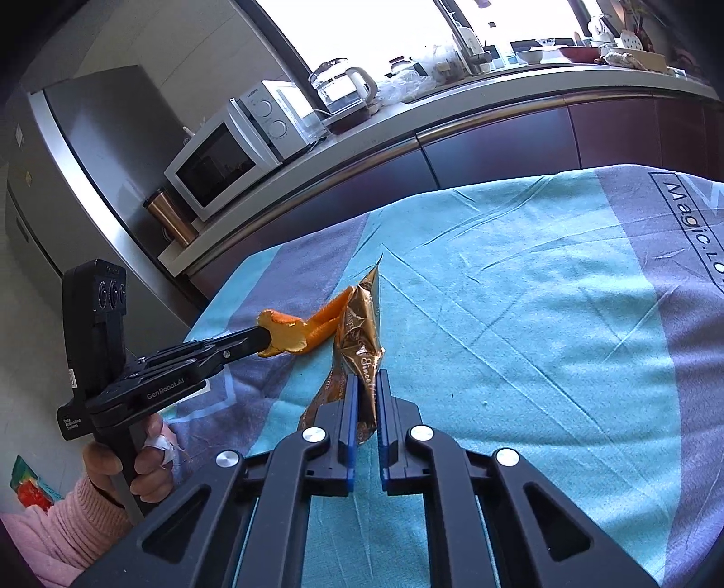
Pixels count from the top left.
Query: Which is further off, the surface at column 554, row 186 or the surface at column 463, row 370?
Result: surface at column 554, row 186
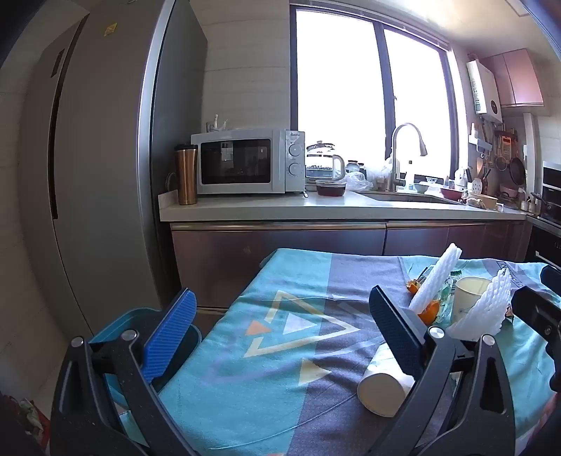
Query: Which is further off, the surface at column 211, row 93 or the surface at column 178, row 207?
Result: surface at column 211, row 93
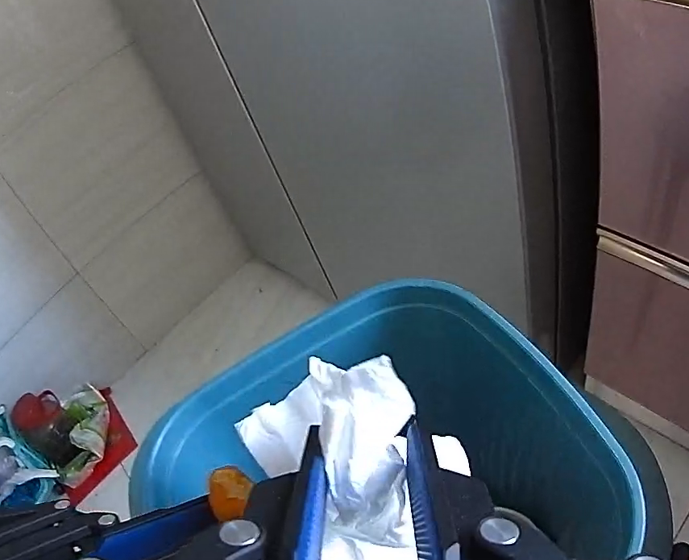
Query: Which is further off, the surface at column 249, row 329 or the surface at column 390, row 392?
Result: surface at column 249, row 329
